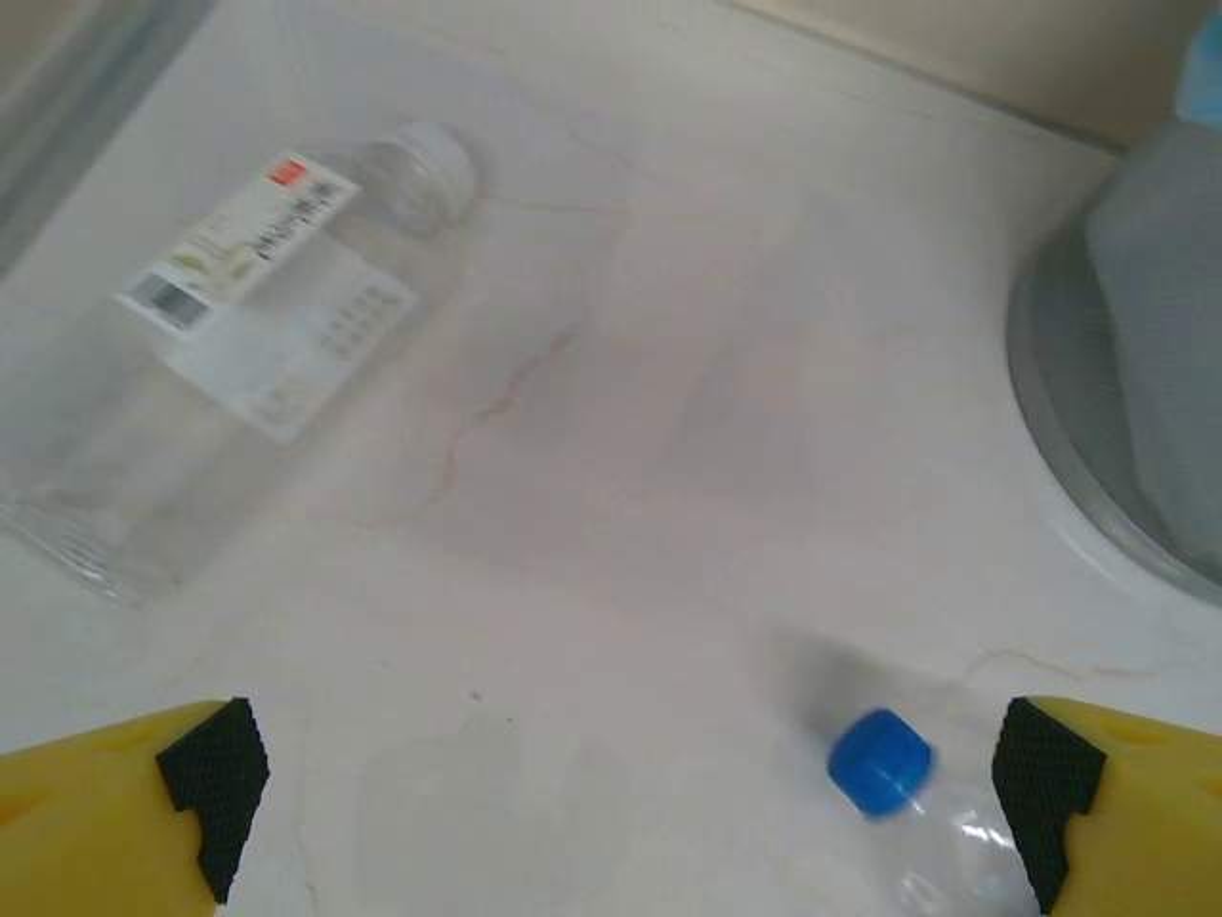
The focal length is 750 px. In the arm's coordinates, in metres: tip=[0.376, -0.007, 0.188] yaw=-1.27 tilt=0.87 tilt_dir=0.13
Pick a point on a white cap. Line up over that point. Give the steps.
White cap: pixel (430, 144)
Going straight down, the gripper lands at: (525, 763)
Gap right in the picture ≈ -0.048 m
Gap up in the picture ≈ 0.214 m
Picture right, in the arm's axes = (cos(yaw), sin(yaw)) = (cos(-1.27), sin(-1.27)) = (0.296, -0.955)
Picture up, in the arm's axes = (-sin(yaw), cos(yaw)) = (0.955, 0.296)
Move = gap right * picture right + gap up * picture up = -0.048 * (0.296, -0.955) + 0.214 * (0.955, 0.296) = (0.190, 0.109) m
Target = tip + move = (0.376, -0.007) + (0.190, 0.109) = (0.566, 0.102) m
Distance to move = sqrt(0.190^2 + 0.109^2) = 0.219 m
Lined up to begin with (within 0.02 m)? 0.219 >= 0.02, so no
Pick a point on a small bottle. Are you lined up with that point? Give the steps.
Small bottle: pixel (155, 421)
Going straight down, the gripper lands at: (525, 763)
Gap right in the picture ≈ -0.138 m
Gap up in the picture ≈ 0.114 m
Picture right, in the arm's axes = (cos(yaw), sin(yaw)) = (cos(-1.27), sin(-1.27)) = (0.296, -0.955)
Picture up, in the arm's axes = (-sin(yaw), cos(yaw)) = (0.955, 0.296)
Move = gap right * picture right + gap up * picture up = -0.138 * (0.296, -0.955) + 0.114 * (0.955, 0.296) = (0.068, 0.166) m
Target = tip + move = (0.376, -0.007) + (0.068, 0.166) = (0.444, 0.159) m
Distance to move = sqrt(0.068^2 + 0.166^2) = 0.179 m
Lined up (within 0.02 m)? 0.179 >= 0.02, so no
